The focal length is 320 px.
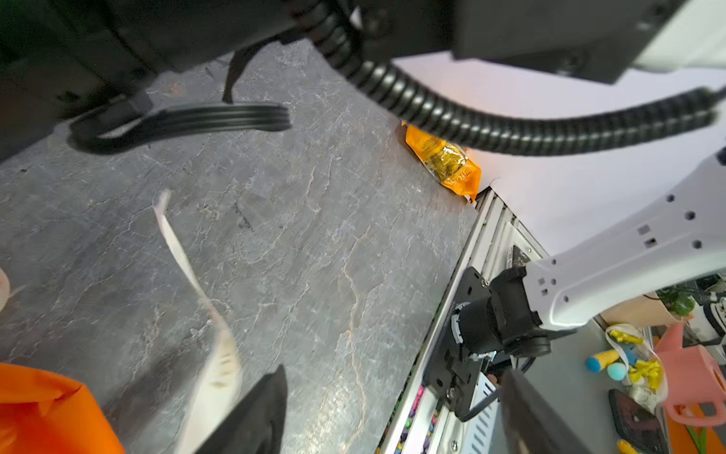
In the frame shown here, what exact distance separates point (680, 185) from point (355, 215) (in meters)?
0.32

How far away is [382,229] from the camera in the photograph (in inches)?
17.69

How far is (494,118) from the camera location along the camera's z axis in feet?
0.26

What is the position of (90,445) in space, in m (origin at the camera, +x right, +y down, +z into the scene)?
(-0.144, 0.108, 0.191)

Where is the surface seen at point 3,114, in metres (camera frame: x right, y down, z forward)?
(-0.073, -0.022, 0.071)

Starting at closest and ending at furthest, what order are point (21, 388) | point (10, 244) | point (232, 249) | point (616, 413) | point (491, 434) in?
point (21, 388) → point (10, 244) → point (232, 249) → point (491, 434) → point (616, 413)

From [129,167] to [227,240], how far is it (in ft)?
0.34

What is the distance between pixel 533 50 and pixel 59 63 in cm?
9.1

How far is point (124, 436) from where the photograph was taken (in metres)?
0.24

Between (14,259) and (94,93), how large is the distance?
260 millimetres

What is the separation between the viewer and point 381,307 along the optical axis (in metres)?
0.40

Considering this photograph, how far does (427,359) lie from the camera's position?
0.41m

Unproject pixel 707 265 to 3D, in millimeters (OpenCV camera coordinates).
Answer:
(242, 25, 210)

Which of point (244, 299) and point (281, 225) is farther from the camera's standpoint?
point (281, 225)

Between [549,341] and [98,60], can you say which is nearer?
[98,60]

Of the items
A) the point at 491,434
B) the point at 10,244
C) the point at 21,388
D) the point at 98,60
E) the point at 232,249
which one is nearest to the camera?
the point at 98,60

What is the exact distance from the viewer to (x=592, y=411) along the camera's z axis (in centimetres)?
53.3

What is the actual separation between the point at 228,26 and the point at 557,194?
2.193ft

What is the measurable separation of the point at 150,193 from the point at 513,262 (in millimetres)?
550

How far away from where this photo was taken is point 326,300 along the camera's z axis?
0.36m

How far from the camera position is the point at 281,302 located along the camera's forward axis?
1.109 feet

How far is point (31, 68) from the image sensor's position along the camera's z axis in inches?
2.56

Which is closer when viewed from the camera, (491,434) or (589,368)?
(491,434)
